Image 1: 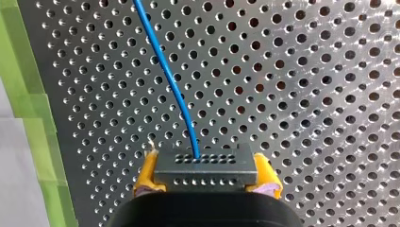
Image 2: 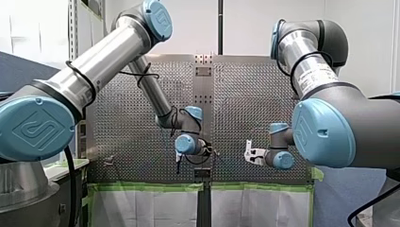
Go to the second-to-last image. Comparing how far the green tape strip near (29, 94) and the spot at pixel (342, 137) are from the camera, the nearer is the spot at pixel (342, 137).
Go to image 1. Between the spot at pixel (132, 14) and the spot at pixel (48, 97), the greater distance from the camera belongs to the spot at pixel (48, 97).
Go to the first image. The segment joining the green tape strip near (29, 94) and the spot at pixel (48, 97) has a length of 0.9 inches.
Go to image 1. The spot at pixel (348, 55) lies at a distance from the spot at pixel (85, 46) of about 10.1 inches.
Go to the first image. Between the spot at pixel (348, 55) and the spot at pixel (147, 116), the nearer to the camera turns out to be the spot at pixel (348, 55).
